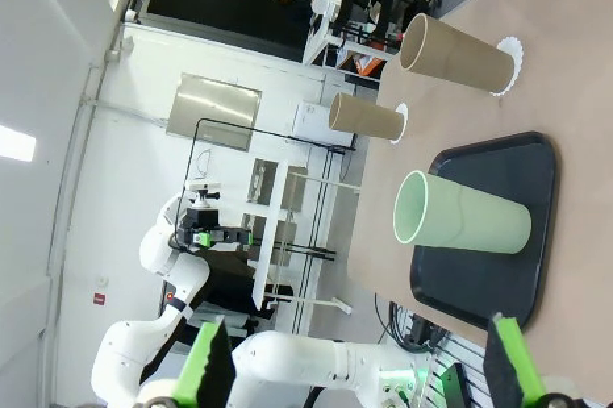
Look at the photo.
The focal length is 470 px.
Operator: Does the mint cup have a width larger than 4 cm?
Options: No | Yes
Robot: Yes
